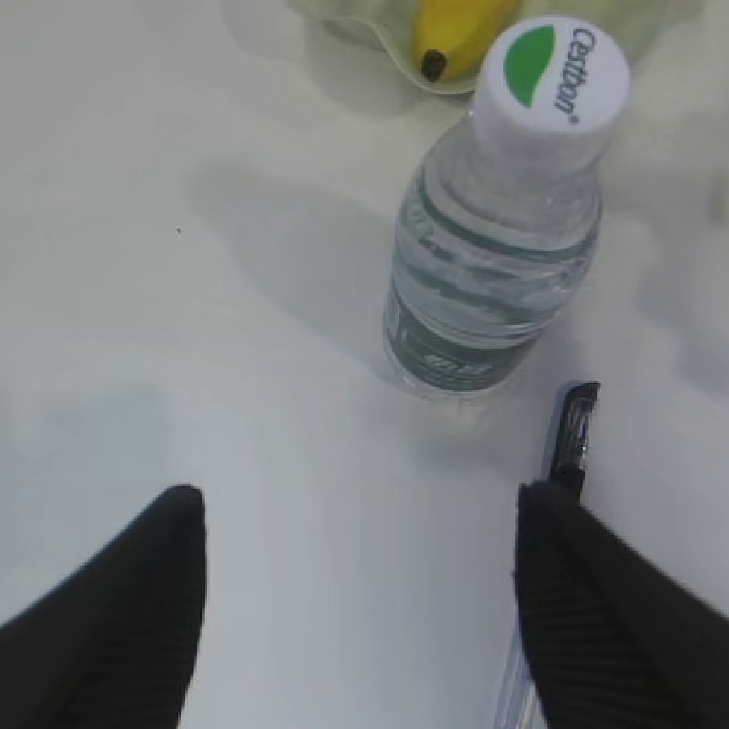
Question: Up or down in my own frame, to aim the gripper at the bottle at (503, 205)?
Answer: For pointing at the bottle at (503, 205), the required vertical shift in the gripper's frame is up.

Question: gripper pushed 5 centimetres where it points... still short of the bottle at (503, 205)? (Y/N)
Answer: Y

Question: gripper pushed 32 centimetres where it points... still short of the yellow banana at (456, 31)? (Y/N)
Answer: N

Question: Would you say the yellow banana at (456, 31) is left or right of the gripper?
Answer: Right.

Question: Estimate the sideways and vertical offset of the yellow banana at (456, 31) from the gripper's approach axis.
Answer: Shift 4.1 centimetres to the right and 8.0 centimetres up.

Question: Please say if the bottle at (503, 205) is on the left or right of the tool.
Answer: Right, I think.

